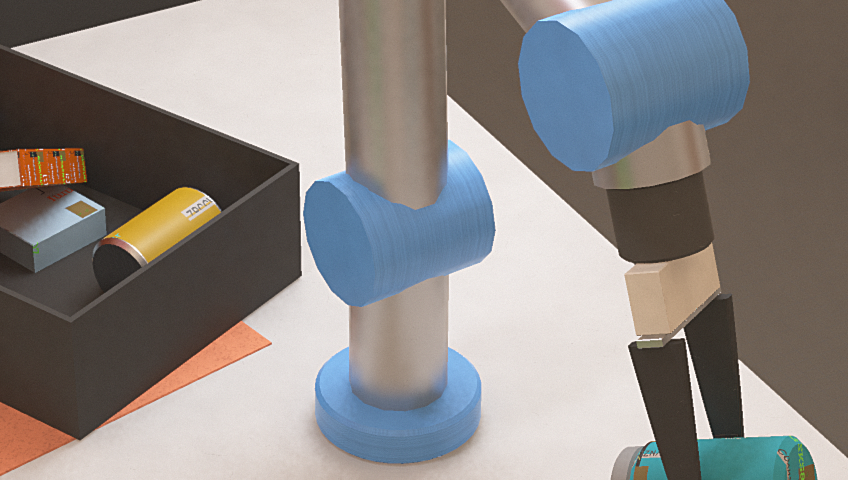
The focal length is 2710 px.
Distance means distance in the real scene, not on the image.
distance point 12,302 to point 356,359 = 1 foot.
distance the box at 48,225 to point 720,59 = 3 feet.
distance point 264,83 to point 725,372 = 3 feet.
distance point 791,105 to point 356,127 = 6 feet.
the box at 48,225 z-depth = 8 feet.
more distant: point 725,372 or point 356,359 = Point 356,359.
